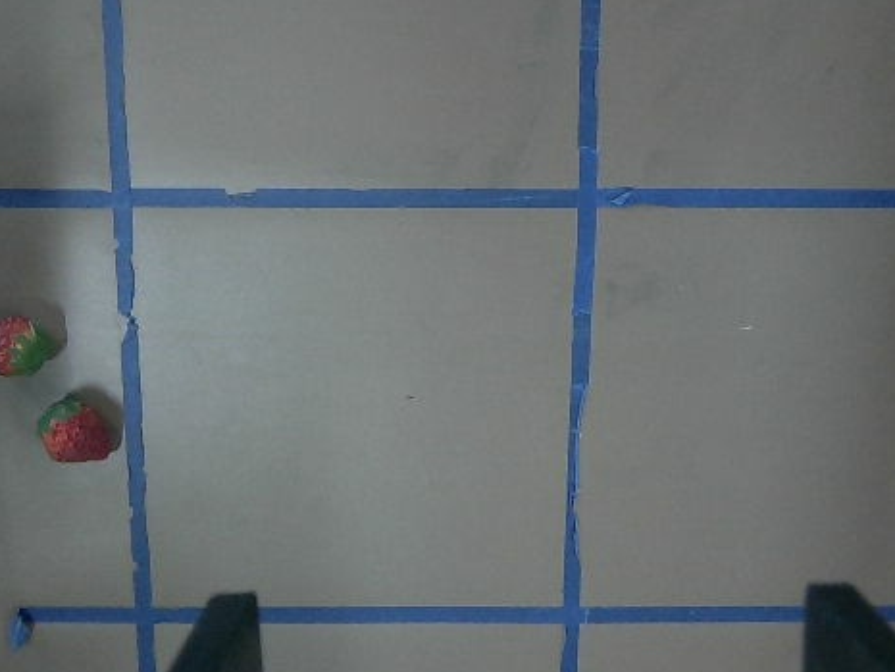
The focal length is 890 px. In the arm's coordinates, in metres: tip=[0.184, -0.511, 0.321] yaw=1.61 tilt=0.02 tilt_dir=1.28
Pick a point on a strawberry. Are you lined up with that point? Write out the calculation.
Strawberry: pixel (14, 347)
Spot straight below the gripper: (477, 330)
Error right in the picture ≈ -0.235 m
Error up in the picture ≈ 0.002 m
Picture right, in the arm's axes = (cos(yaw), sin(yaw)) = (cos(1.61), sin(1.61)) = (-0.039, 0.999)
Picture up, in the arm's axes = (-sin(yaw), cos(yaw)) = (-0.999, -0.039)
Move = error right × picture right + error up × picture up = -0.235 × (-0.039, 0.999) + 0.002 × (-0.999, -0.039) = (0.007, -0.235) m
New position = tip + move = (0.184, -0.511) + (0.007, -0.235) = (0.191, -0.746) m
Distance to move = √(0.007² + (-0.235)²) = 0.235 m
Lined up (within 0.02 m)? 0.235 ≥ 0.02, so no
